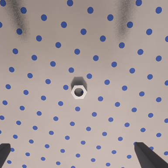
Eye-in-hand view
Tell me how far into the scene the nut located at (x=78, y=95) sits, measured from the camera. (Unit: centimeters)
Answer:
20.1cm.
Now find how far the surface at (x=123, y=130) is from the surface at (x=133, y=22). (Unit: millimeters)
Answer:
151mm.
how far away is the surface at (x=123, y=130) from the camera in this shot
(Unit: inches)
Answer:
8.7in.
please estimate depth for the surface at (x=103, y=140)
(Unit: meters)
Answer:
0.226m.
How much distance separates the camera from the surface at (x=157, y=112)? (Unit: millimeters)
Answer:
211mm.
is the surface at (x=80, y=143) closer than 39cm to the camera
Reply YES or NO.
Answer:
YES.
